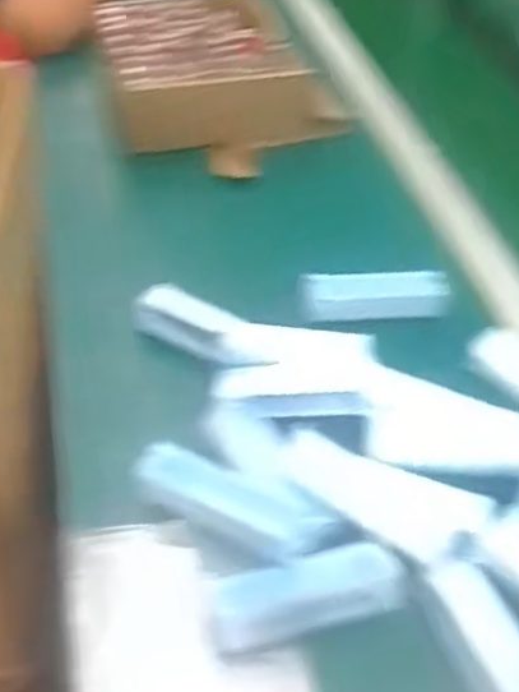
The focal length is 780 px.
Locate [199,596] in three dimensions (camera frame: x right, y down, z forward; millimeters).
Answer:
(-34, 137, 453)

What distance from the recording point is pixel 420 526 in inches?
18.91

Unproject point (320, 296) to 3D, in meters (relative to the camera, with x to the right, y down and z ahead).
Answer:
(0.046, -0.038, 0.601)

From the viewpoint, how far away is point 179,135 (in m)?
0.78

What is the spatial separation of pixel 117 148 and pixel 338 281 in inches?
11.15

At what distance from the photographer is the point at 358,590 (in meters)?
0.46

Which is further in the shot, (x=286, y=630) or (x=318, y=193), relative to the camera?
(x=318, y=193)

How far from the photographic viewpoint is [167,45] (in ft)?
2.52

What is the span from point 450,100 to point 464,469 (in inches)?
53.49

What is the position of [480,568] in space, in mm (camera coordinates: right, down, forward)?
(123, 124, 474)

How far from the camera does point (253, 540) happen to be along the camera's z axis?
1.503 ft

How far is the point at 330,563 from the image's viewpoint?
0.46 m

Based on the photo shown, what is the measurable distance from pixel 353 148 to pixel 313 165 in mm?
41

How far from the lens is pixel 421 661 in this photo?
0.44 meters

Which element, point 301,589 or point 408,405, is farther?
point 408,405

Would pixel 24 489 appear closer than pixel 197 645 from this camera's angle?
No

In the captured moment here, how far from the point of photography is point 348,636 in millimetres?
448

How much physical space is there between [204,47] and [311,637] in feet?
1.90

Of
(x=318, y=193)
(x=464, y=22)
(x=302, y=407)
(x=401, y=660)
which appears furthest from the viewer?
(x=464, y=22)

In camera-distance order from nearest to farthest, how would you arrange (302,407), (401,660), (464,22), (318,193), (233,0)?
1. (401,660)
2. (302,407)
3. (318,193)
4. (233,0)
5. (464,22)

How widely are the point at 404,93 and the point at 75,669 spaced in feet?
4.87

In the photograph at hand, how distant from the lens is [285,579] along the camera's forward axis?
1.495ft

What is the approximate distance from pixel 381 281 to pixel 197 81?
0.29 meters
